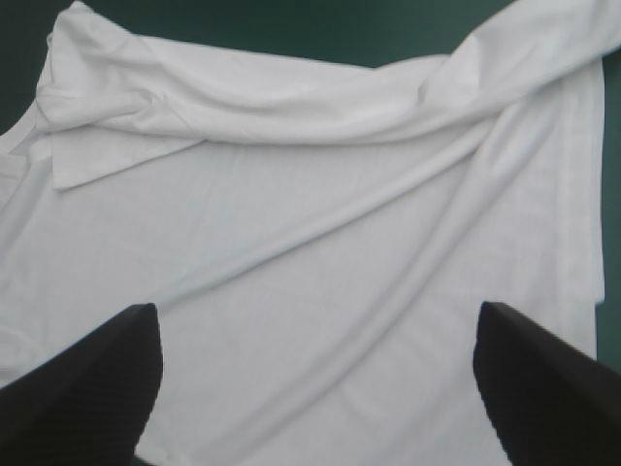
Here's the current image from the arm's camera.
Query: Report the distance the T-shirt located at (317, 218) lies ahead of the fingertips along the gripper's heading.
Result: 9.9 in
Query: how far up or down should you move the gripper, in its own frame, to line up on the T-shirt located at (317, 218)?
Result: 2.7 in down
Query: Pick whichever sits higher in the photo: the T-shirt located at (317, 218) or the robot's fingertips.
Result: the T-shirt located at (317, 218)
